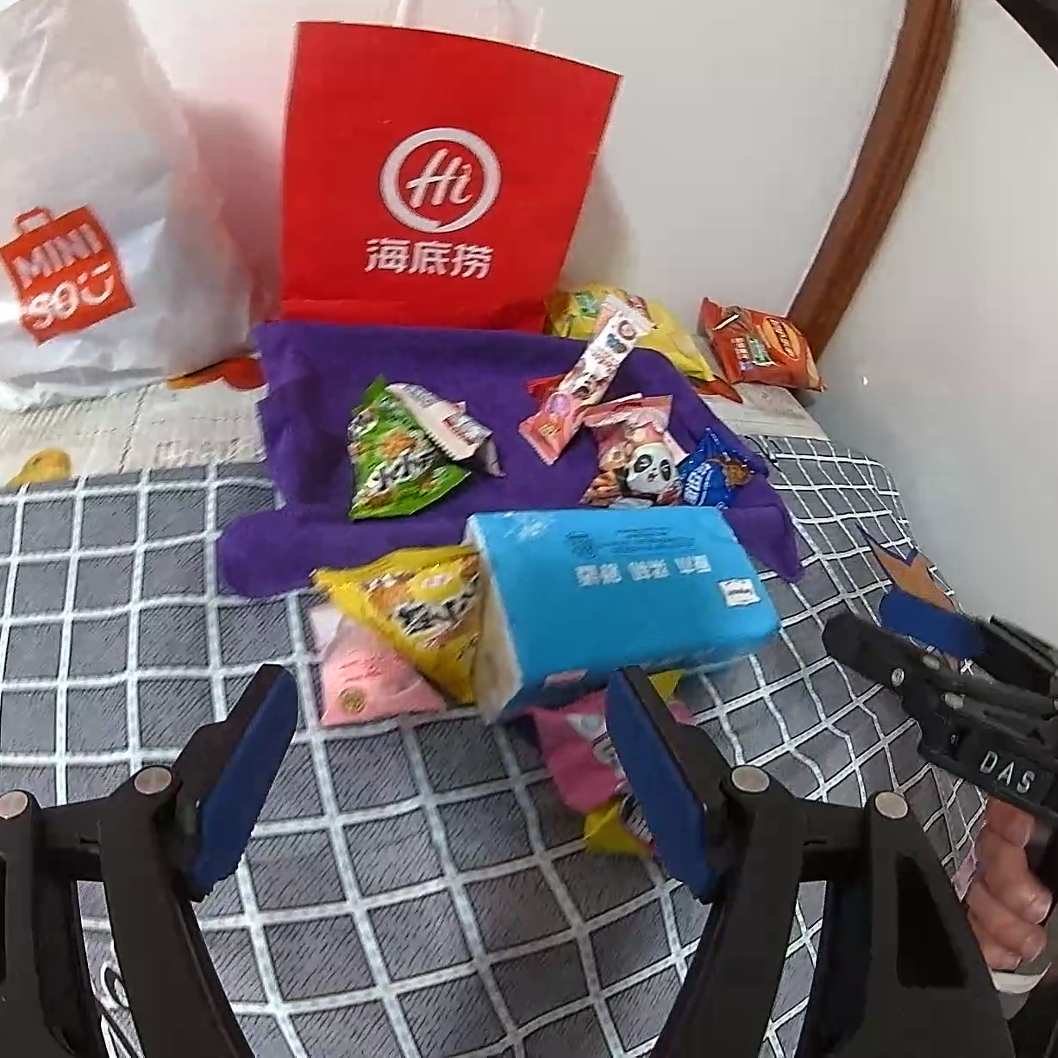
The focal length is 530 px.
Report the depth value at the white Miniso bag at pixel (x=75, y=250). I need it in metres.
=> Close to 0.241 m.
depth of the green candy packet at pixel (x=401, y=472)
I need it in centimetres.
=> Close to 28.8 cm.
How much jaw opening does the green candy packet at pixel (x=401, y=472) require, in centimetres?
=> roughly 6.2 cm
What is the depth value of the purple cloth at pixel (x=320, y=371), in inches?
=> It's roughly 14.1 in from the lens.
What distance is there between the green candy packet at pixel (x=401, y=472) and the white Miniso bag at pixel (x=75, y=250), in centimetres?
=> Around 26.7 cm, point to point.
